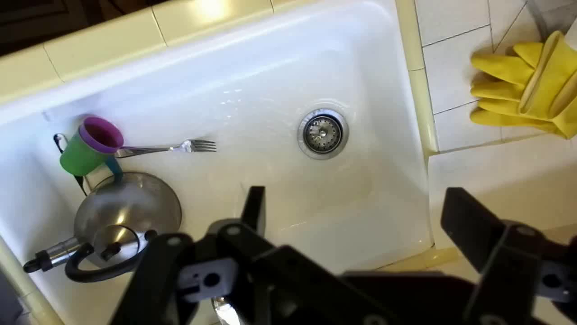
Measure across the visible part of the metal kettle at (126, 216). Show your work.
Physical size ≈ 22.9 cm
Edge pixels: (65, 270), (165, 183)
Size in pixels = √((165 − 65)² + (270 − 183)²) = 133 px
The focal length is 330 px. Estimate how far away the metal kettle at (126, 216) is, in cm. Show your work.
Distance = focal length × physical size ÷ size in pixels = 330 × 22.9 ÷ 133 = 56.8 cm
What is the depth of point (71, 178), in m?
0.672
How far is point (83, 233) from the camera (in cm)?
59.4
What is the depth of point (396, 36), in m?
0.528
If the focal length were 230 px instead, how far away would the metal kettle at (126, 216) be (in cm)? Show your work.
Distance = focal length × physical size ÷ size in pixels = 230 × 22.9 ÷ 133 = 39.6 cm
